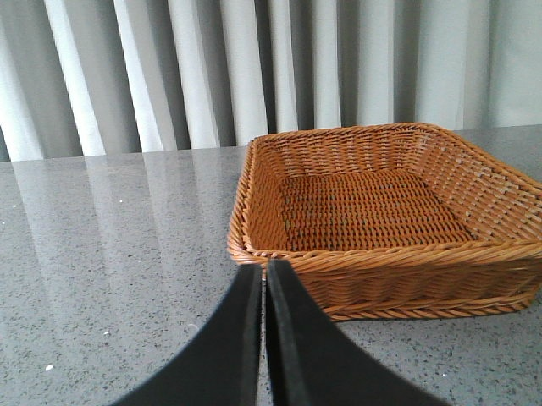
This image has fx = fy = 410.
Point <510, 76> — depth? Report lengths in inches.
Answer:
29.0 inches
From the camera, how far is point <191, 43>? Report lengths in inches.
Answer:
28.0 inches
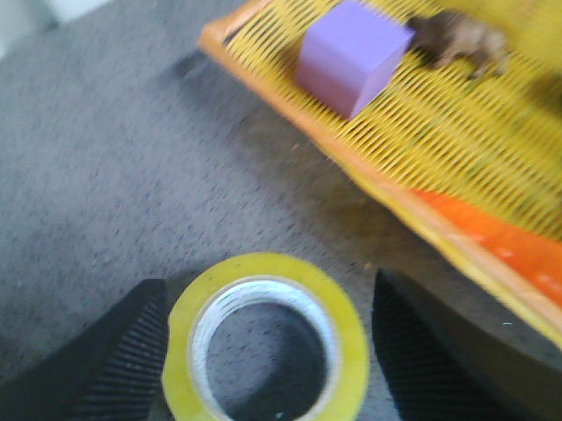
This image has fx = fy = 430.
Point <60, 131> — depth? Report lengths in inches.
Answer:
14.6 inches
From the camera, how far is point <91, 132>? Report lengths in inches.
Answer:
14.6 inches
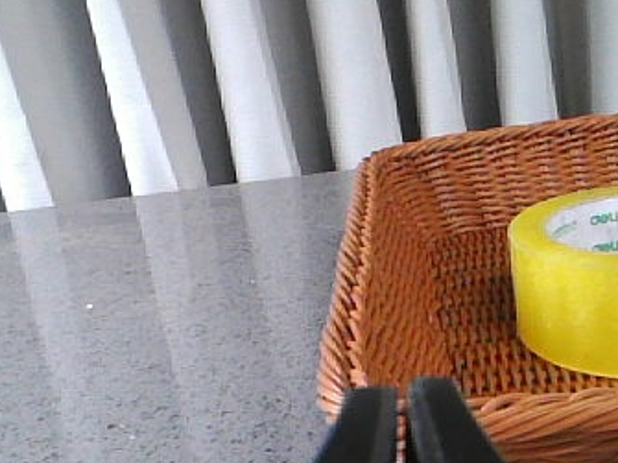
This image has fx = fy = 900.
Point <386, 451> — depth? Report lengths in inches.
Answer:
3.7 inches
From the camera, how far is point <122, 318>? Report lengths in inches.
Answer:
21.7 inches
